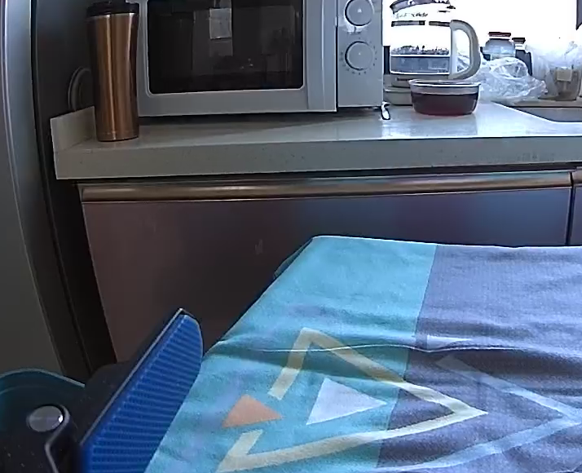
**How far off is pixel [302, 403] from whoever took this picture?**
11.6 in.

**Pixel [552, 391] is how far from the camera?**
10.7 in.

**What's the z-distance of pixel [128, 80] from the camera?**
27.4 in.

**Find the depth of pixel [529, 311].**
14.2 in.

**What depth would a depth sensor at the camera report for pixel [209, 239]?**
27.3 in.

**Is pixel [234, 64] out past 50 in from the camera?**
No.

